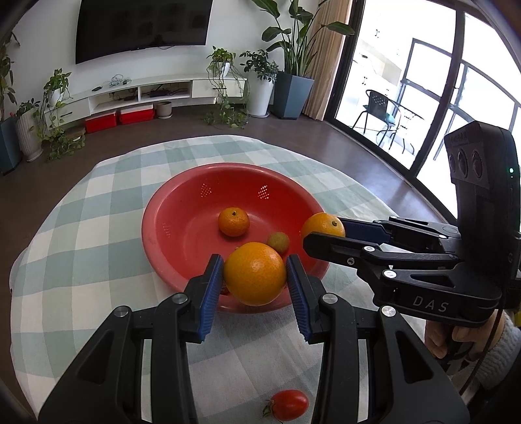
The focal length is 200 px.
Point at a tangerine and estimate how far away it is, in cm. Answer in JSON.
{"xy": [324, 222], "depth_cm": 14.3}
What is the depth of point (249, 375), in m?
0.134
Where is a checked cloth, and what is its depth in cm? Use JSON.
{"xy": [104, 271], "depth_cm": 17.3}
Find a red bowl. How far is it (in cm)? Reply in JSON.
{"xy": [181, 234], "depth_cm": 22.4}
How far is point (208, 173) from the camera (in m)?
0.251
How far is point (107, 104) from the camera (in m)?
1.361
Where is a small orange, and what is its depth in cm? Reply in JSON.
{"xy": [254, 273], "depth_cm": 10.3}
